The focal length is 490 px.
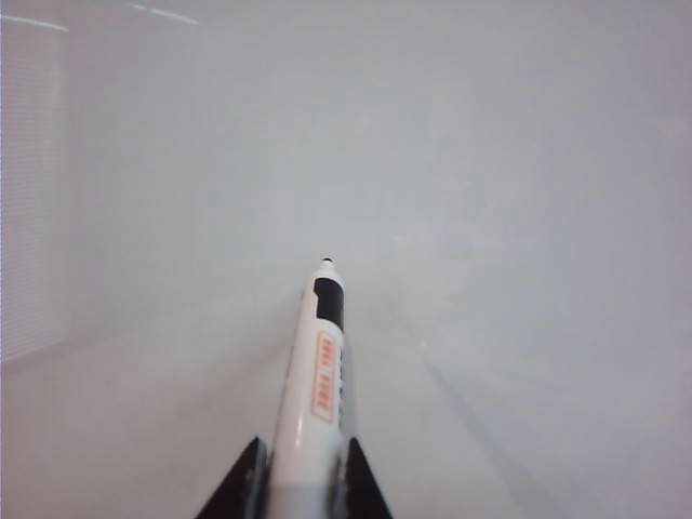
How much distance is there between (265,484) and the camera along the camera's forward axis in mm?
84

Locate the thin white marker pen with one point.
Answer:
[313, 378]
